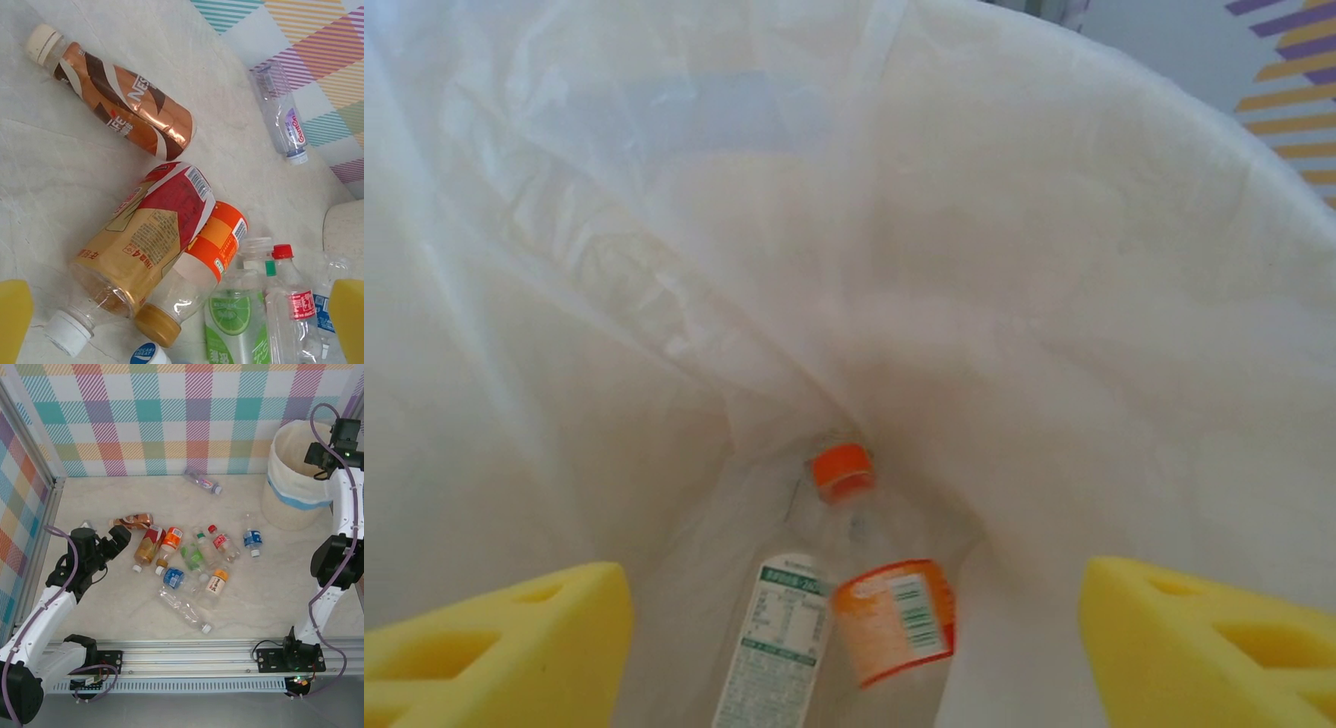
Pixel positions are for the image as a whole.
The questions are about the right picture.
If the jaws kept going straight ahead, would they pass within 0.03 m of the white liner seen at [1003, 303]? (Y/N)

N

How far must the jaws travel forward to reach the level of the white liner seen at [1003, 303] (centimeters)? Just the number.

10.6

